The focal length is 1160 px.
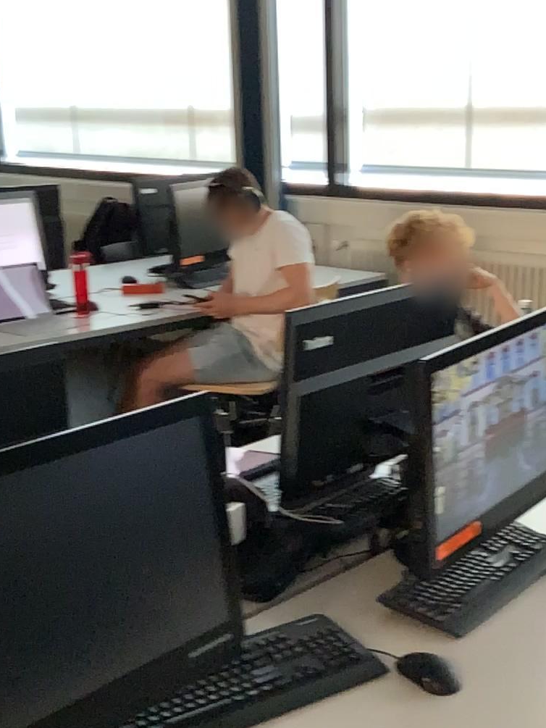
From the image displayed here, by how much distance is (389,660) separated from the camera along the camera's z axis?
1.78 m

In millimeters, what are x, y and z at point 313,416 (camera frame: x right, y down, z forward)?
(79, 102, 2253)

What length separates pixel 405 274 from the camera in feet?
8.67

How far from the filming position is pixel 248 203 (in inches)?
188

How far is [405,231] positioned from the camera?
2.79 m

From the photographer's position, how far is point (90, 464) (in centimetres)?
147

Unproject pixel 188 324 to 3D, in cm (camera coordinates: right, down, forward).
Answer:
(-35, -17, 490)

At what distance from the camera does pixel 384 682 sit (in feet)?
5.66

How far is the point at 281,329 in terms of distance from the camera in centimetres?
230

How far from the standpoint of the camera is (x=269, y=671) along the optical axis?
173 centimetres

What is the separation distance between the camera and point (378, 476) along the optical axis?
1981 mm

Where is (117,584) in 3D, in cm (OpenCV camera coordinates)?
(-20, 29, 150)
